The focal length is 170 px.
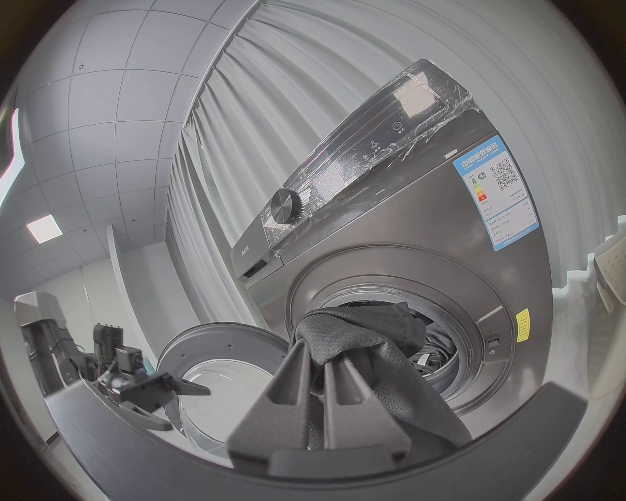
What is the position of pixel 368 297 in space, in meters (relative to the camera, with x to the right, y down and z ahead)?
(0.083, 0.072, 0.247)

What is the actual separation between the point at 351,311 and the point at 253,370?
0.377 meters

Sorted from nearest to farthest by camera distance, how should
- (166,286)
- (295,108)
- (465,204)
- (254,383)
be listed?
1. (465,204)
2. (254,383)
3. (295,108)
4. (166,286)

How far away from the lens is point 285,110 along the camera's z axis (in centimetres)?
83.2

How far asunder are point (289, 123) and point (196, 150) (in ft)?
4.213

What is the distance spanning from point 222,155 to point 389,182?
4.963ft

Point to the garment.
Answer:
(365, 339)

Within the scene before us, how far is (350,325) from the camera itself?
0.089 m

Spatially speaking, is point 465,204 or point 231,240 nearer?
point 465,204

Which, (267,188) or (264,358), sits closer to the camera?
(264,358)

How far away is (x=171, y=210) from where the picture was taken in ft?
7.342

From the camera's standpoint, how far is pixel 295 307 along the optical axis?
0.372 metres

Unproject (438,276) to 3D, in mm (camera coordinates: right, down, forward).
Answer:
(159, 34, 185)

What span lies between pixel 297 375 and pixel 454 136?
0.241 meters

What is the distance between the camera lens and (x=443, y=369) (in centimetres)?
26.2

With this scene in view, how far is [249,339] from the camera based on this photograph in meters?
0.349

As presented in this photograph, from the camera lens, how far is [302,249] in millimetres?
290

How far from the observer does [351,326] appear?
8.8 centimetres
